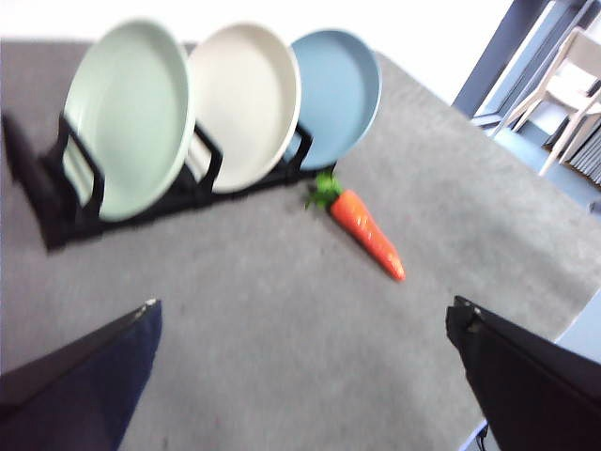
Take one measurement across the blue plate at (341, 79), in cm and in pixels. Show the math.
True size ≈ 18.5 cm
Edges: (334, 30), (343, 154)
Apparent size = √((343 − 334)² + (154 − 30)²) = 124 px
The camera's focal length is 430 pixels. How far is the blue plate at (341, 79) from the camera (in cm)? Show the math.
Depth = focal length × true size / apparent size = 430 × 18.5 / 124 = 64.2 cm
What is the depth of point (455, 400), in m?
0.45
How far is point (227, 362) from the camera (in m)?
0.39
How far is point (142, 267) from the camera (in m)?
0.44
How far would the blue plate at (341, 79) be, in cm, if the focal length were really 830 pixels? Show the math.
Depth = focal length × true size / apparent size = 830 × 18.5 / 124 = 123.8 cm
